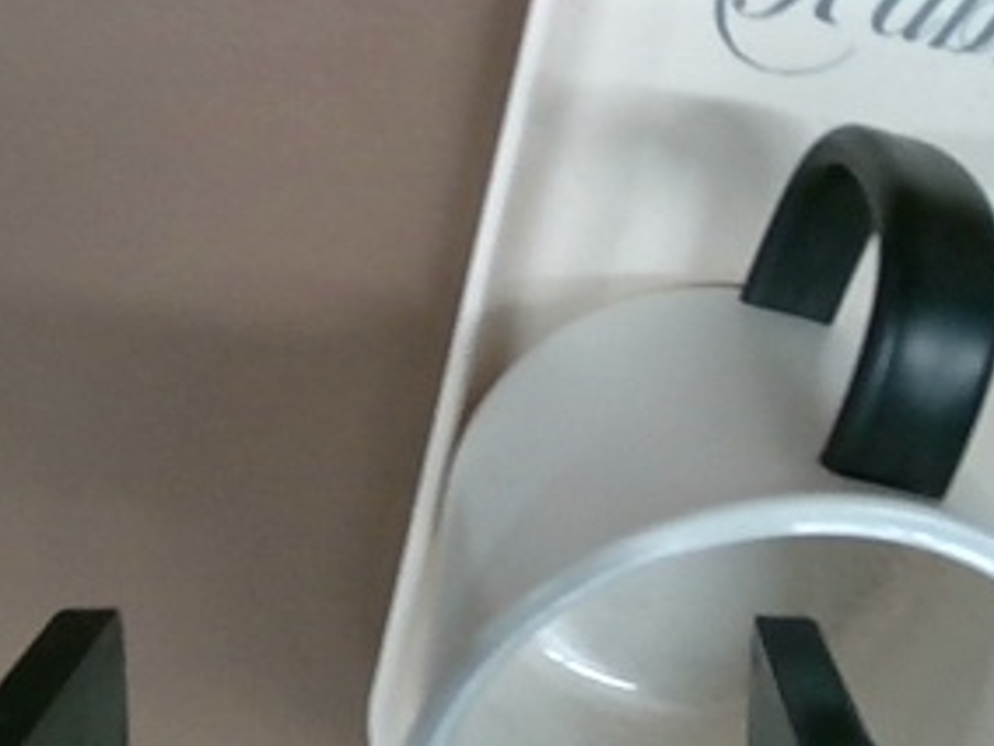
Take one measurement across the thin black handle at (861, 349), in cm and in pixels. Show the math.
Actual size: about 4.3 cm
Opposite edges: (831, 468), (916, 142)
Size in the image = sqrt((916 - 831)^2 + (468 - 142)^2) = 337 px
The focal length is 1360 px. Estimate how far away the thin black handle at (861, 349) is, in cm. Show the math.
Distance = focal length * actual size / size in the image = 1360 * 4.3 / 337 = 17.4 cm
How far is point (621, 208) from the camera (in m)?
0.225
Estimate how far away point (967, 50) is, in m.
0.219
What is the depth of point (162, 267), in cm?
23.4
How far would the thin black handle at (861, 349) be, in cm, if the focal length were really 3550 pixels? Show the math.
Distance = focal length * actual size / size in the image = 3550 * 4.3 / 337 = 45.3 cm
